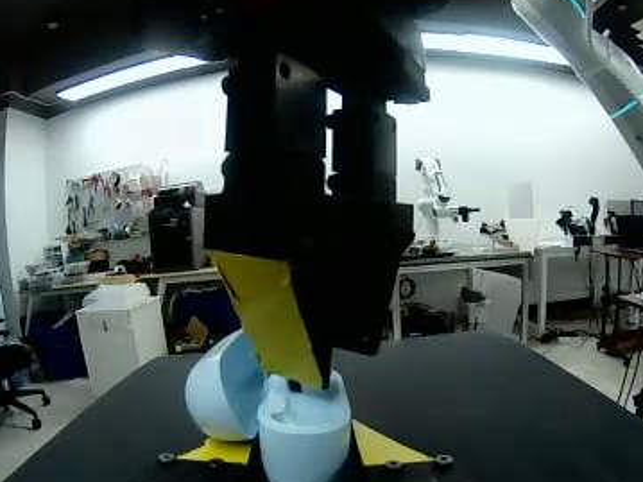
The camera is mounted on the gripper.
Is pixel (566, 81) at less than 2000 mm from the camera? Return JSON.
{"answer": false}
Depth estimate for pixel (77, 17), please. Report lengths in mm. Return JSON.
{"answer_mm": 2523}
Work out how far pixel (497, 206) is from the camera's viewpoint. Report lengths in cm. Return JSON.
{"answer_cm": 301.7}
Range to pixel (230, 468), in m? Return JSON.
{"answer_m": 0.077}
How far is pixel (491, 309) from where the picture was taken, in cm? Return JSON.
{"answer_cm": 271.7}
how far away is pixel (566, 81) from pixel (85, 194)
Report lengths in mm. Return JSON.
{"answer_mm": 4936}
